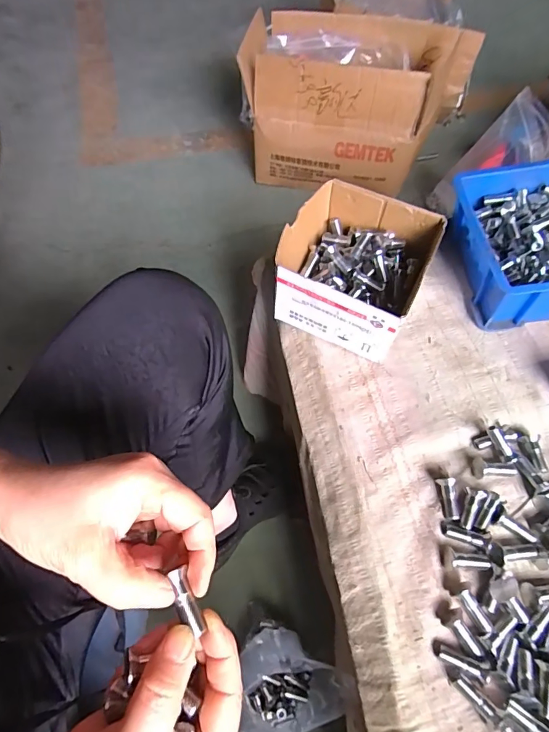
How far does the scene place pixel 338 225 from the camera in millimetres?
504

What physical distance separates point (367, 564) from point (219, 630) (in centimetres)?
17.3

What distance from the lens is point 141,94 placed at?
1340 millimetres

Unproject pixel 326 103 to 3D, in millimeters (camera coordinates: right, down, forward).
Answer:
(106, -533, 882)

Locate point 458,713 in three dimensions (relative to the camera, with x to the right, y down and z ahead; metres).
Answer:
(0.135, 0.254, 0.307)

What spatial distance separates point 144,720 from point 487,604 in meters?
0.27

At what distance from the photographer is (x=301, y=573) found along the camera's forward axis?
634mm

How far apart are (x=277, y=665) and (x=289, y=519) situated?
0.19 metres

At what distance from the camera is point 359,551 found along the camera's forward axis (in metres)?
0.36

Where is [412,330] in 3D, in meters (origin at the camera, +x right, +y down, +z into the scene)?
(0.154, -0.039, 0.478)

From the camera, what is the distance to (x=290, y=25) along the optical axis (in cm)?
96.5

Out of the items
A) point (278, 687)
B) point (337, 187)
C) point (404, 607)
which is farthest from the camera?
point (278, 687)

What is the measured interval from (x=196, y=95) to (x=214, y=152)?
1.120ft

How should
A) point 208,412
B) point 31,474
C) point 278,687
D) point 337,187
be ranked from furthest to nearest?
point 278,687
point 337,187
point 208,412
point 31,474

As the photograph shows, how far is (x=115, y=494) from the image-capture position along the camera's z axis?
21.2 centimetres

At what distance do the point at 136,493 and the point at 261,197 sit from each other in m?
0.97

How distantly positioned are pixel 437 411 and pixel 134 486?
314 millimetres

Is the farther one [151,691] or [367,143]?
[367,143]

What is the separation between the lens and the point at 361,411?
425mm

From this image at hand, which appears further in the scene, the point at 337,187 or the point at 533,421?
the point at 337,187

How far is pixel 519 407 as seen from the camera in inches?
16.92

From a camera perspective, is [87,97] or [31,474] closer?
[31,474]

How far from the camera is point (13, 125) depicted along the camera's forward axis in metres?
1.21
